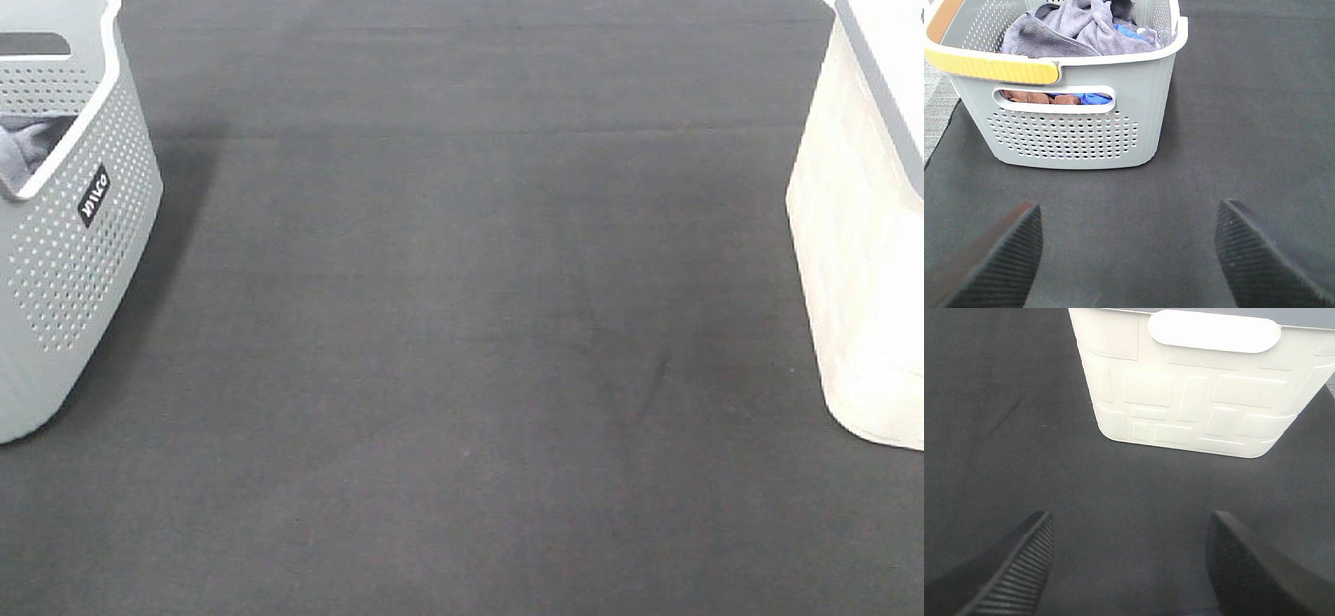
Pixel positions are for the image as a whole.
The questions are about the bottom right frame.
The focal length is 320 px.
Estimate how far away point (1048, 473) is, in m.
0.370
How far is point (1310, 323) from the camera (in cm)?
21.8
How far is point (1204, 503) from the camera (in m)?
0.347
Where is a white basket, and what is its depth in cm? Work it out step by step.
Pixel: (1200, 392)
Edges: (1087, 383), (1325, 383)
Apparent size = 1325 - 1087 = 238 px
Physical size ≈ 20.8 cm
Depth = focal length * physical size / apparent size = 320 * 20.8 / 238 = 28.0 cm
